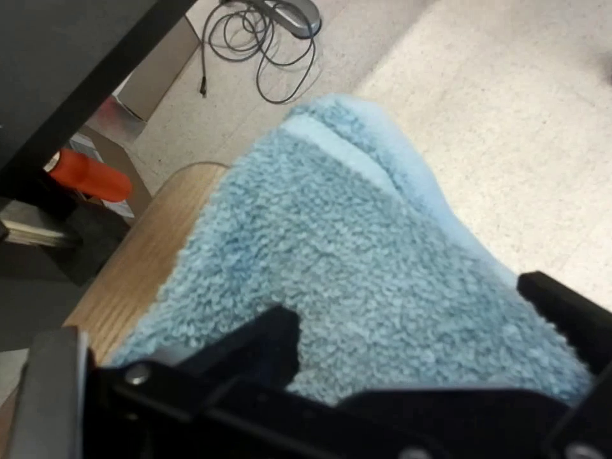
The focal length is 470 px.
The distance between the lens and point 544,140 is eighty-three centimetres.
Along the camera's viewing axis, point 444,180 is eighty-four centimetres out.
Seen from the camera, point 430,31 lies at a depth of eighty-eight centimetres.
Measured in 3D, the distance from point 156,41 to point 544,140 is eighty-two centimetres.
